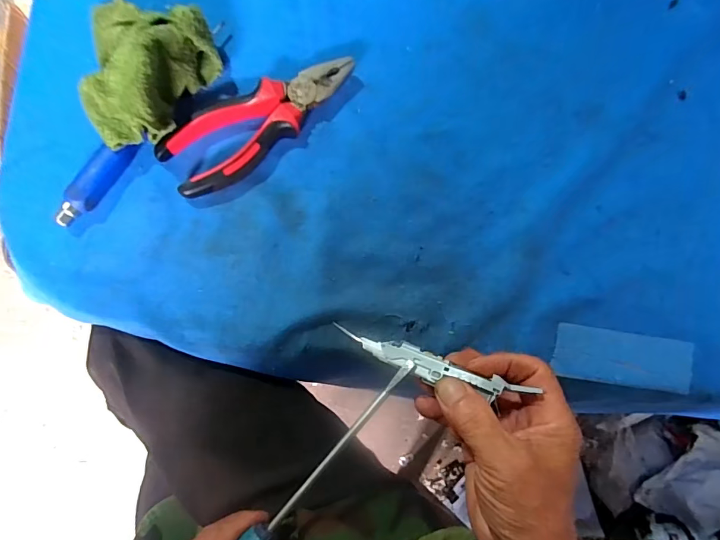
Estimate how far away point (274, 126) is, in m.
0.314
